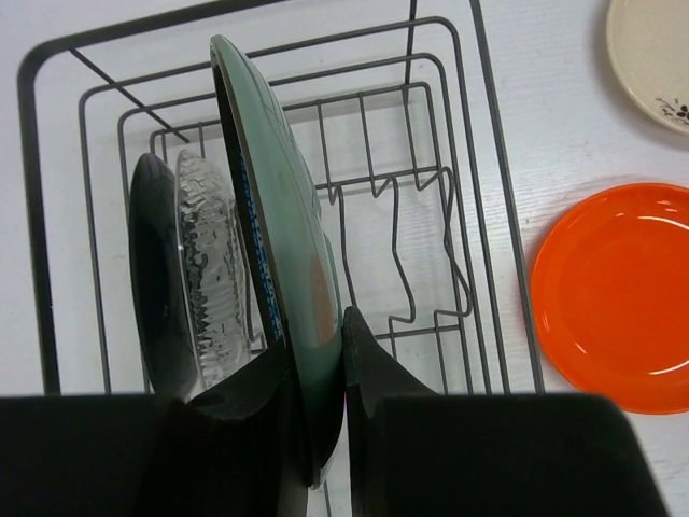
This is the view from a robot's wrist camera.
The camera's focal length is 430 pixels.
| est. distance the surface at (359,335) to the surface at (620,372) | 10.2 in |
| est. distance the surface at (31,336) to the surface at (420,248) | 12.8 in |
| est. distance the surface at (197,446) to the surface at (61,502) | 0.6 in |
